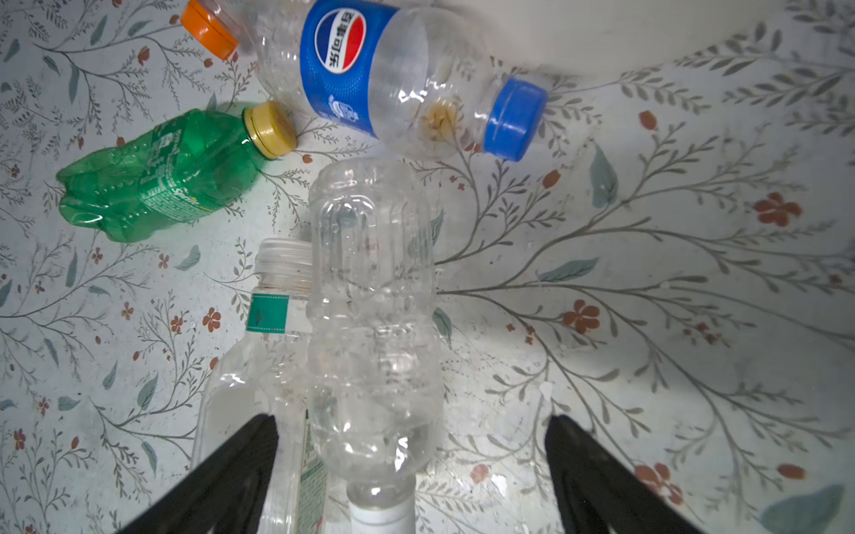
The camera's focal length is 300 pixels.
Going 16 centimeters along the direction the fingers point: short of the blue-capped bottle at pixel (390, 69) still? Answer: no
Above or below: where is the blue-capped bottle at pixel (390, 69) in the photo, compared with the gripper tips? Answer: above
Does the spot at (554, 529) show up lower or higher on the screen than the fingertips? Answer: lower
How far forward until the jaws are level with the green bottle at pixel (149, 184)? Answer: roughly 0.124 meters
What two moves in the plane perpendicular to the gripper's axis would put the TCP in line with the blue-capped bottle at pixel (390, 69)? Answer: left by 0.007 meters; up by 0.098 meters
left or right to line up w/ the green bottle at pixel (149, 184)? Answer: left
